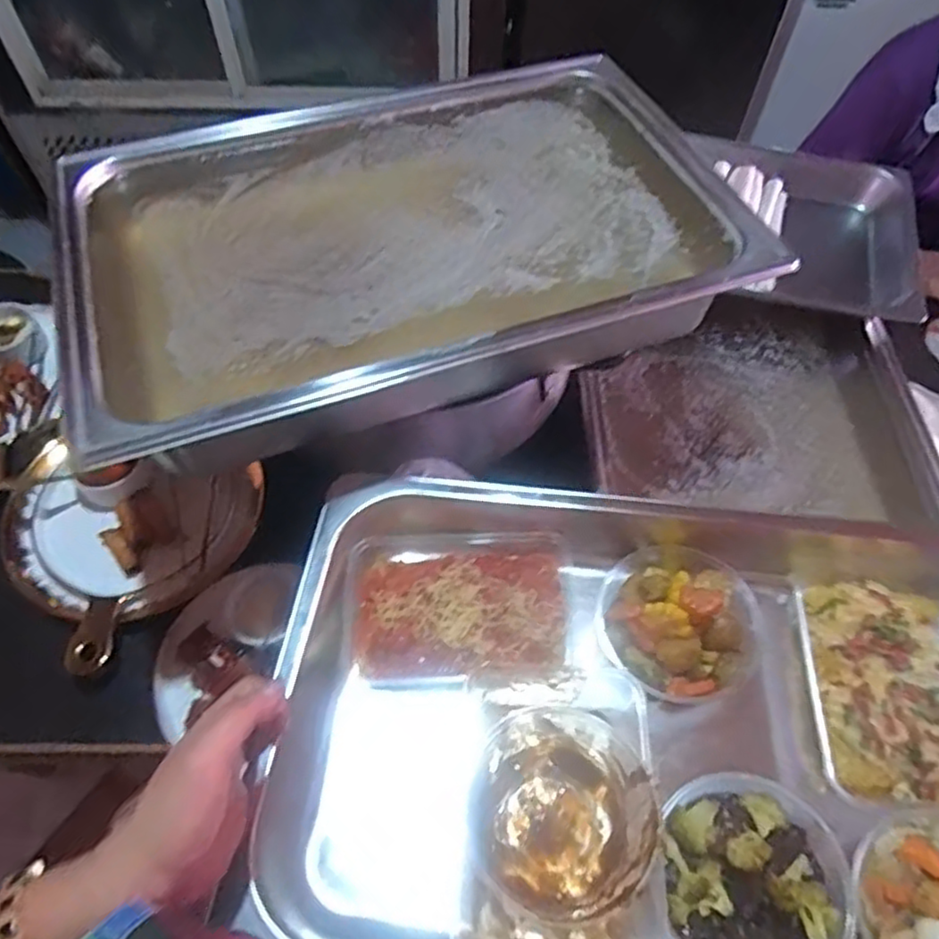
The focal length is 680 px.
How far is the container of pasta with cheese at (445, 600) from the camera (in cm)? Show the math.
Opposite edges: (349, 624), (566, 610)
Real size ≈ 16.7 cm
Size in pixels = √((566 − 349)² + (624 − 610)²) = 217 px
Depth = focal length × real size ÷ size in pixels = 680 × 16.7 ÷ 217 = 52.3 cm
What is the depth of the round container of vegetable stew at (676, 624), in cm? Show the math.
Opposite edges: (595, 624), (756, 624)
Real size ≈ 12.3 cm
Size in pixels = 756 − 595 = 161 px
Depth = focal length × real size ÷ size in pixels = 680 × 12.3 ÷ 161 = 52.0 cm
